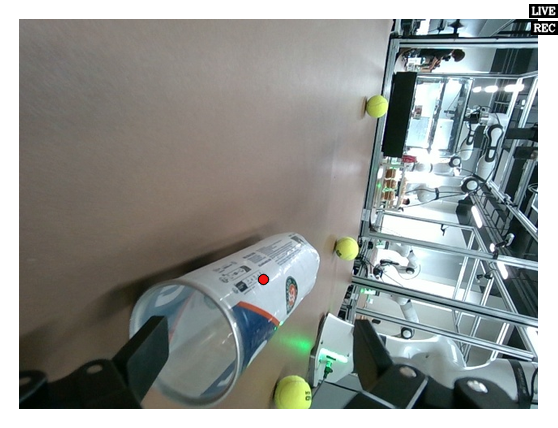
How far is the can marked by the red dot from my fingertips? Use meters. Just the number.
0.064
